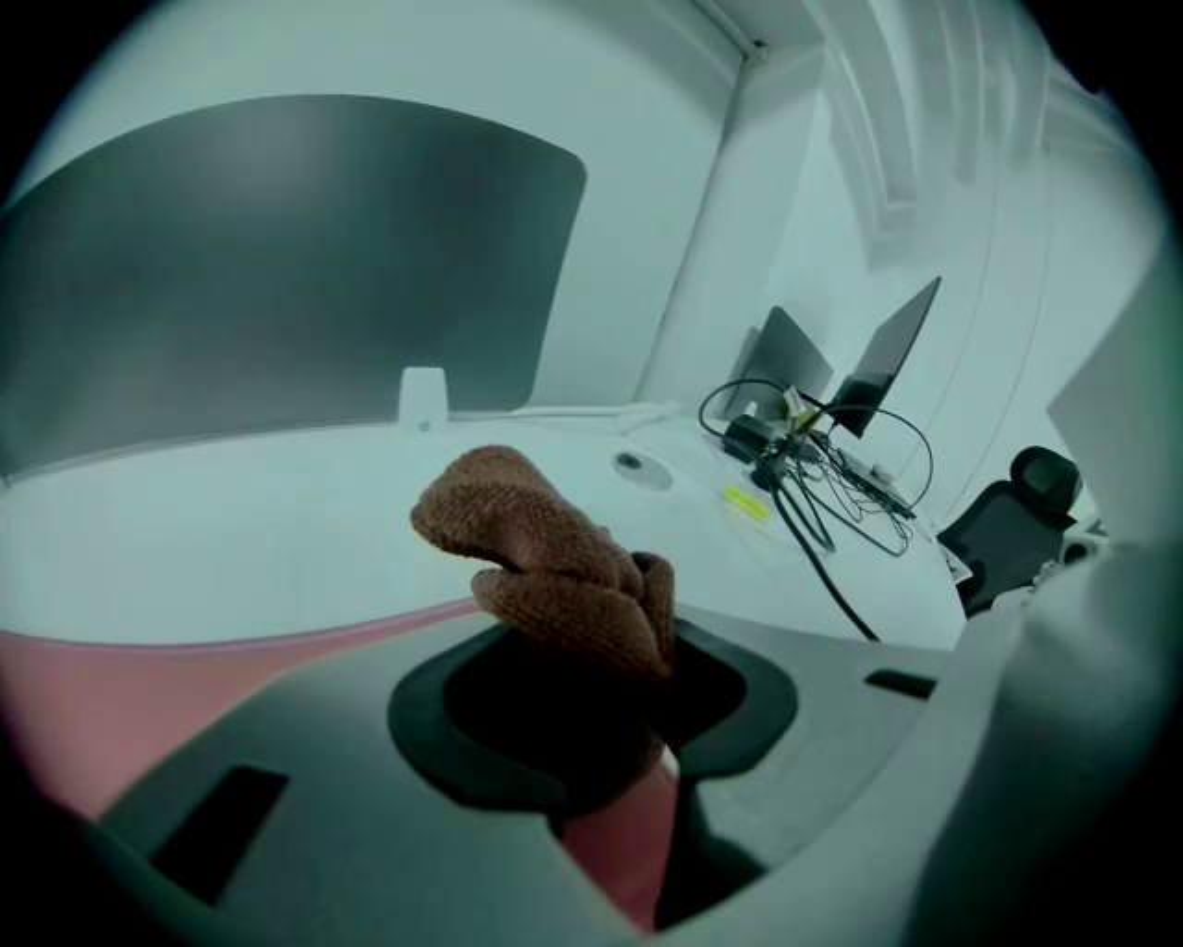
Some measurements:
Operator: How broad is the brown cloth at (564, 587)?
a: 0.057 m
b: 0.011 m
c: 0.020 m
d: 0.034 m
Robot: d
